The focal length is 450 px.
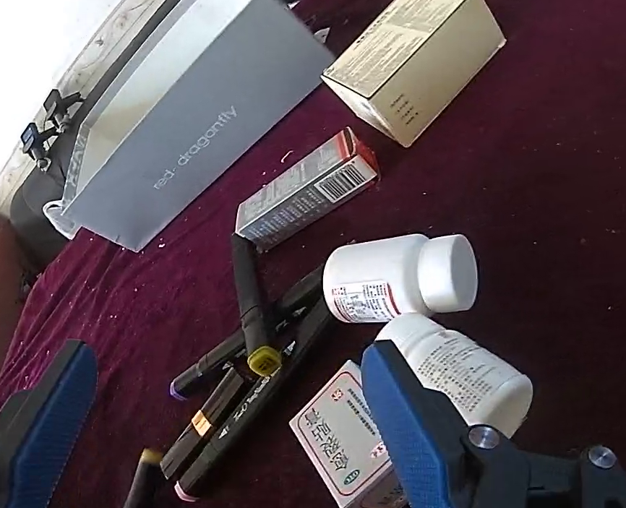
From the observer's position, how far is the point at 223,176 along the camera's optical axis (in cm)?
40.1

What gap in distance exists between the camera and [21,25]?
123.8 cm

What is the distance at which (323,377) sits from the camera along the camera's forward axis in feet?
0.680

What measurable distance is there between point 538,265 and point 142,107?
479 mm

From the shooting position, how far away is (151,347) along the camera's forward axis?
0.327 meters

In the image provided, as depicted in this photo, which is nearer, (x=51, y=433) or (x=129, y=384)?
(x=51, y=433)

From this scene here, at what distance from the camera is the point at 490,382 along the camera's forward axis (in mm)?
123

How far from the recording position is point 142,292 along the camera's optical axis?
1.302 feet

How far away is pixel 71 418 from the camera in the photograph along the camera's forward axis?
85 millimetres

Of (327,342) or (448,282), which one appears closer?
(448,282)

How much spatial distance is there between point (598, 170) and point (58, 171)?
165.7cm

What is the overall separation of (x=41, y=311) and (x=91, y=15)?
125.4 centimetres

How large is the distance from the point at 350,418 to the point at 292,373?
0.224ft

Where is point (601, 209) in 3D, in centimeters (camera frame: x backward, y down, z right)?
(-15.2, -1.6, 11.8)

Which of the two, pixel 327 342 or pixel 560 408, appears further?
pixel 327 342

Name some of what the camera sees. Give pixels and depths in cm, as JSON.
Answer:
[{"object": "small white printed box", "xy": [337, 438], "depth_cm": 14.3}, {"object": "narrow barcode box", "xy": [308, 186], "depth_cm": 25.6}, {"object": "cream carton", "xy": [416, 56], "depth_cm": 22.3}]

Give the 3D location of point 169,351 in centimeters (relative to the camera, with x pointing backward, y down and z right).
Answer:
(-30.7, 7.2, -10.2)

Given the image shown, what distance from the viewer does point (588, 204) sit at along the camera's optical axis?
0.158 metres
